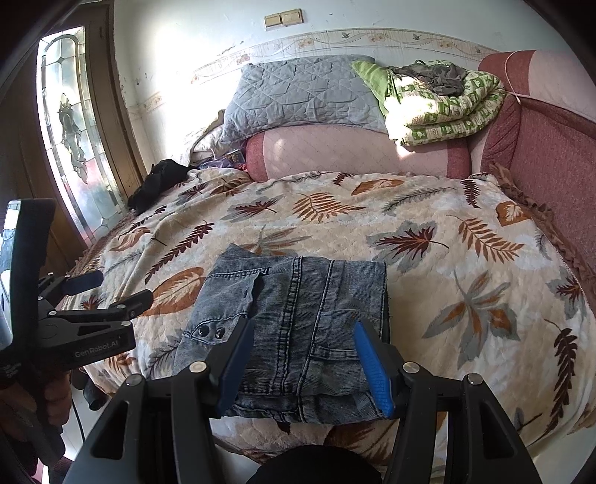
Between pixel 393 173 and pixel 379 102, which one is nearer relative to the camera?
pixel 379 102

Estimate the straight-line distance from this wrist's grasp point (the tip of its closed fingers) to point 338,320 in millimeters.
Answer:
105

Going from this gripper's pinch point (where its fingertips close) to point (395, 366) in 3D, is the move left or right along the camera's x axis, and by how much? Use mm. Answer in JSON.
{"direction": "right", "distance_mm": 38}

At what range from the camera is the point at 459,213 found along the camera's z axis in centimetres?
40.3

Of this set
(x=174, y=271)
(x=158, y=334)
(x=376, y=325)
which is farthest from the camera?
(x=174, y=271)

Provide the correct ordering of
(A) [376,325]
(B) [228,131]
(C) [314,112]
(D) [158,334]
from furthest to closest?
(B) [228,131] → (C) [314,112] → (D) [158,334] → (A) [376,325]

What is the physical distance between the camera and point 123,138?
0.927m

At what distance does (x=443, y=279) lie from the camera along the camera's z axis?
0.290 meters

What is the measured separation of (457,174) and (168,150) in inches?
58.31

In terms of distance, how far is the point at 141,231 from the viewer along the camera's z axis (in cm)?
57.1

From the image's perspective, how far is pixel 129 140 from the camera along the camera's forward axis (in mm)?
953

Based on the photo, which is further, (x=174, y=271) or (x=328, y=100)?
(x=328, y=100)

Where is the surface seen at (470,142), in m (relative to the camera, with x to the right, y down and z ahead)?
(0.586, -0.419, 0.549)

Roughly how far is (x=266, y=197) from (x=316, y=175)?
19.6 cm

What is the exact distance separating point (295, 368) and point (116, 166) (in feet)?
4.860

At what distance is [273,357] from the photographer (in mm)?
207

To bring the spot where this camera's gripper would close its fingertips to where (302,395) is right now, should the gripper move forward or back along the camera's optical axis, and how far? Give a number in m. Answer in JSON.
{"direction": "forward", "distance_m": 0.052}

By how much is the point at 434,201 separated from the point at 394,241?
20.5 centimetres

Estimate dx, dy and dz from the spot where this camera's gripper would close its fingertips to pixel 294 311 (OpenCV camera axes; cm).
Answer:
(-0.8, 1.4, 10.7)

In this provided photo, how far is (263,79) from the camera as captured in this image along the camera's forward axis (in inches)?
26.13

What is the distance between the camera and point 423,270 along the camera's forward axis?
1.028 ft

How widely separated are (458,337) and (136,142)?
5.555 ft

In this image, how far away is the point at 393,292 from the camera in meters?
0.296

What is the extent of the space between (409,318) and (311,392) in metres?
0.155

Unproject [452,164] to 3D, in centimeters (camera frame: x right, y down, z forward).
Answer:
(49.5, -32.1, 58.0)

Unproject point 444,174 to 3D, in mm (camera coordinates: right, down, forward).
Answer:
(467, -289, 605)

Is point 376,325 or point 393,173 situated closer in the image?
point 376,325
